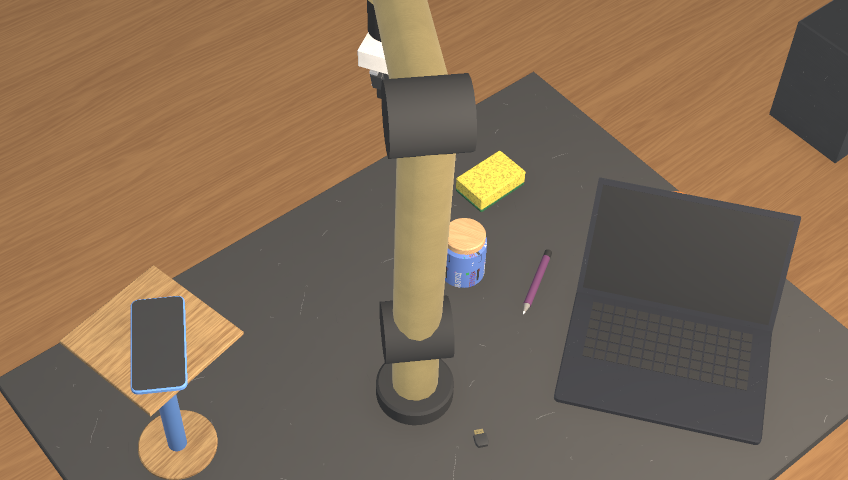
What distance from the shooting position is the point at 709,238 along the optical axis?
83.92 inches

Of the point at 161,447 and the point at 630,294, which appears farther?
the point at 630,294

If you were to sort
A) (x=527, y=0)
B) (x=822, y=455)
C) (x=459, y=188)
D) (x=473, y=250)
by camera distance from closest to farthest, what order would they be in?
1. (x=473, y=250)
2. (x=459, y=188)
3. (x=822, y=455)
4. (x=527, y=0)

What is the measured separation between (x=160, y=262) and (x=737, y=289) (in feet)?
5.276

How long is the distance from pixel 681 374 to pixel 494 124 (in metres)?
0.625

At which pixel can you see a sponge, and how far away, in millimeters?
(490, 181), 2325 millimeters

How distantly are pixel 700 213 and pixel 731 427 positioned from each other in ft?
1.126

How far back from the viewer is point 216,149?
3.505 metres

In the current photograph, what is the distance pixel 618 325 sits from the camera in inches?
85.08

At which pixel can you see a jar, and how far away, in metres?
(465, 253), 2.145 metres

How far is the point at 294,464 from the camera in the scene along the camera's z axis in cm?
200.0

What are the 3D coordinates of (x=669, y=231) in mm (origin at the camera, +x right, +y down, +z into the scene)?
(398, -14, 2141)

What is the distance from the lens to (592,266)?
2.184m

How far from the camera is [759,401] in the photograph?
6.804ft

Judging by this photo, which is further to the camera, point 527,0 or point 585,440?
point 527,0

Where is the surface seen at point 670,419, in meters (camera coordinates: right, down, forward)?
(0.382, 0.278, 2.049)

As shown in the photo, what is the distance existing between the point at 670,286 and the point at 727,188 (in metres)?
1.360

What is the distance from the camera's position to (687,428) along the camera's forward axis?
2.045 m

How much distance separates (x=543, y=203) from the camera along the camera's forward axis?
92.15 inches
